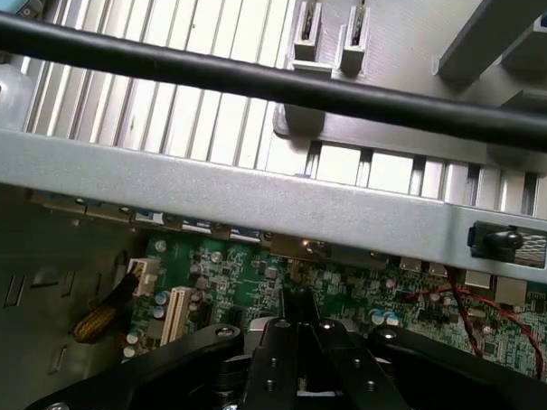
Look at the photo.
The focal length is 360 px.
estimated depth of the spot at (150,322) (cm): 24.3
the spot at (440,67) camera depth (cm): 26.2
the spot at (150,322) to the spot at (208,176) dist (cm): 18.1
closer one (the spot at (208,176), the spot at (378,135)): spot at (208,176)
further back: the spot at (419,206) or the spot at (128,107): spot at (128,107)
